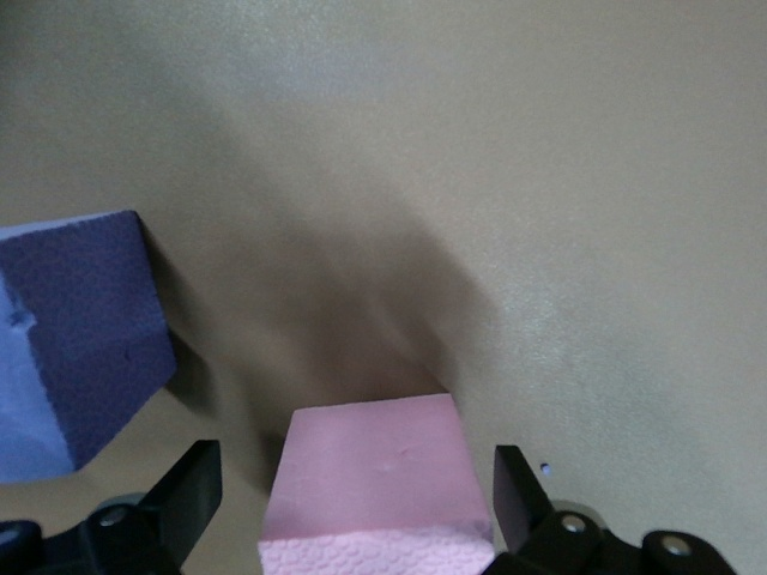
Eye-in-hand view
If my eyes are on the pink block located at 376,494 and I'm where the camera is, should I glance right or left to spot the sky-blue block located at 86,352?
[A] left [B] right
[A]
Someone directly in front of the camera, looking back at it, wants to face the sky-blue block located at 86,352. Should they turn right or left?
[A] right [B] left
[A]
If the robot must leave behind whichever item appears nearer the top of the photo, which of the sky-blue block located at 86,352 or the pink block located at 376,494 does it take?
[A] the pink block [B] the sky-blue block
[A]
